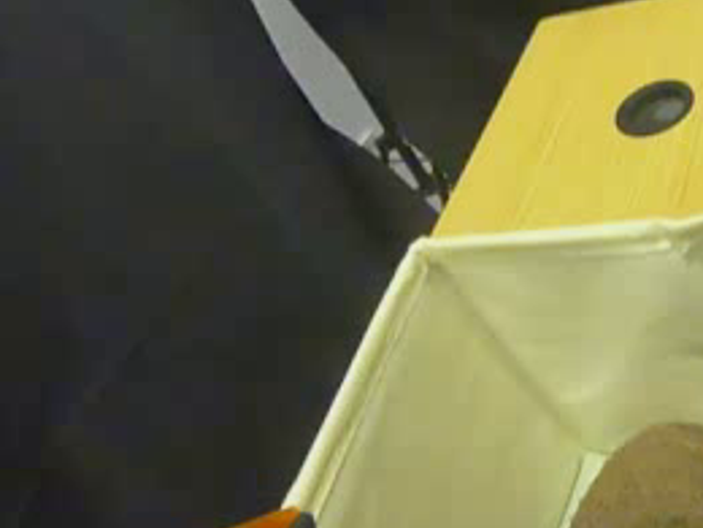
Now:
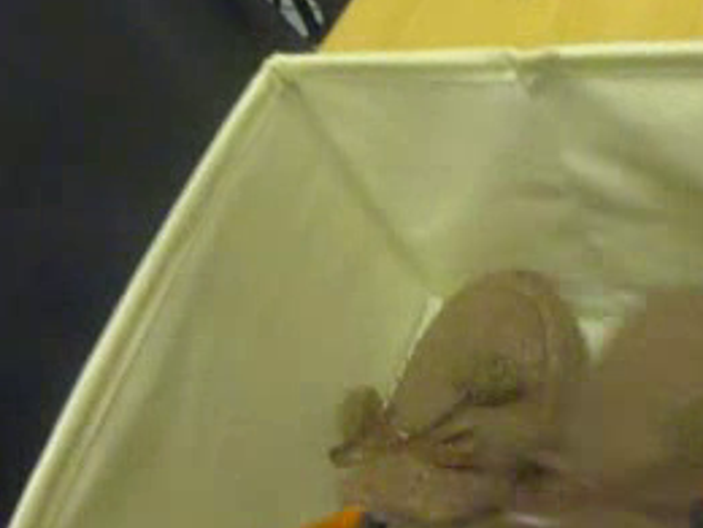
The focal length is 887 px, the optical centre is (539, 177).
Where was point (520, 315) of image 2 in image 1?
[687, 470]
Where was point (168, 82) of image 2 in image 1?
[279, 238]
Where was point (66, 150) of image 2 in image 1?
[194, 311]
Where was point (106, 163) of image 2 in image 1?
[236, 322]
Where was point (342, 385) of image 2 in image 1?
out of view
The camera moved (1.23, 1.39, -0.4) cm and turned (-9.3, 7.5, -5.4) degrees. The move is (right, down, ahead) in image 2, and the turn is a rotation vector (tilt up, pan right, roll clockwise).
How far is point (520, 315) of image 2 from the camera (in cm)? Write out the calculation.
In image 1: (687, 470)
Lens distortion: too large to triangulate
Depth ≈ 34.5 cm
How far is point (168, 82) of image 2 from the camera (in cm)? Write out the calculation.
In image 1: (279, 238)
Lens distortion: too large to triangulate
Depth ≈ 86.9 cm
